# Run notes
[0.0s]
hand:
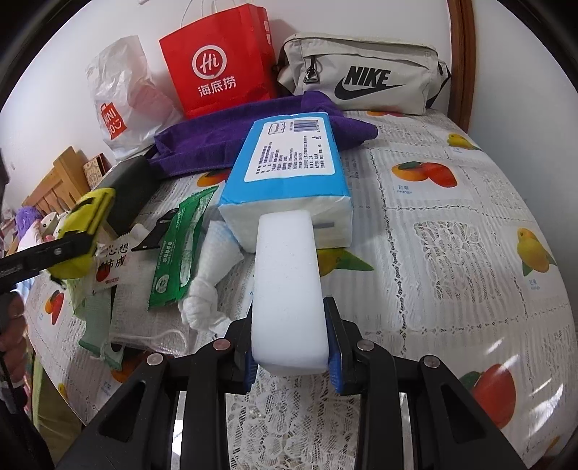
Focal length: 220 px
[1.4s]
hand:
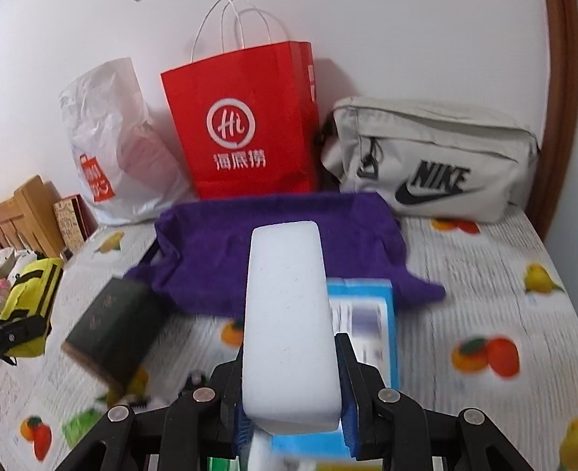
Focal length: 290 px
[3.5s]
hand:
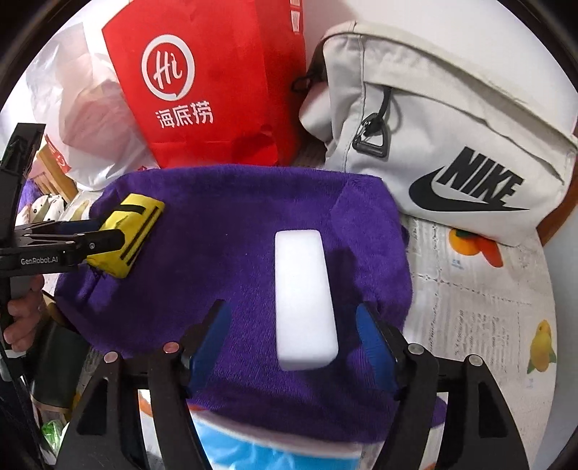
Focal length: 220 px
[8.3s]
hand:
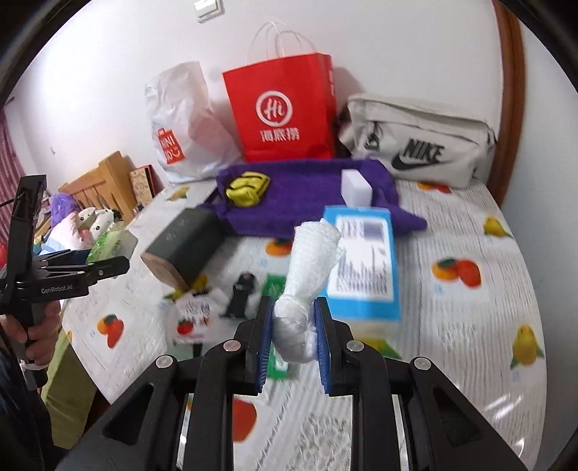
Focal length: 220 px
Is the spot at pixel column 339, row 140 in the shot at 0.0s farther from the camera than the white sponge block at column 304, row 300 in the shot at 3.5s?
yes
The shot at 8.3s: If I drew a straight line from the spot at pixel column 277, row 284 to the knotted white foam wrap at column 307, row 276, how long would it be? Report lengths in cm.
15.2 cm
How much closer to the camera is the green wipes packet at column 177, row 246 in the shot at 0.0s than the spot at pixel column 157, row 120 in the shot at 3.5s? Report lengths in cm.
5.0 cm
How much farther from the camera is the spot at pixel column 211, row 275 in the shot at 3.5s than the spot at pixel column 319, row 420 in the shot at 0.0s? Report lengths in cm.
8.9 cm
